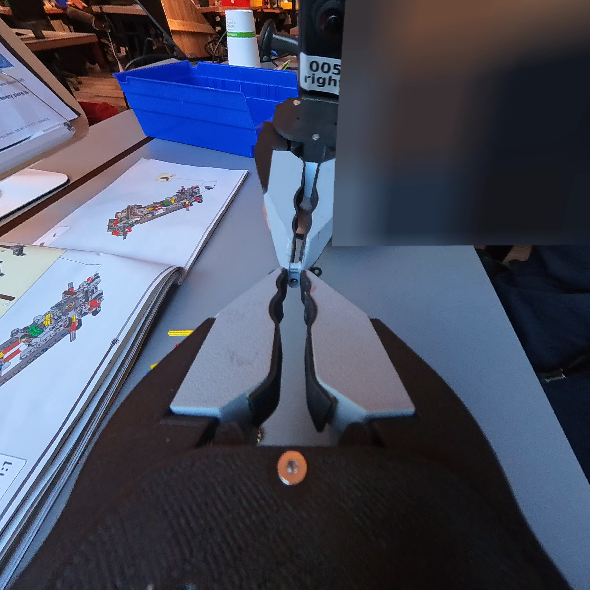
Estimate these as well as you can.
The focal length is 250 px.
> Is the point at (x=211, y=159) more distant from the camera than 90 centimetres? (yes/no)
No
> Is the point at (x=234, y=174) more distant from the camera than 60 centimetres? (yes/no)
No
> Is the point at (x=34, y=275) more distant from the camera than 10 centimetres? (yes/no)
Yes
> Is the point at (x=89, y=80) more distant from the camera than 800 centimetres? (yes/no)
No
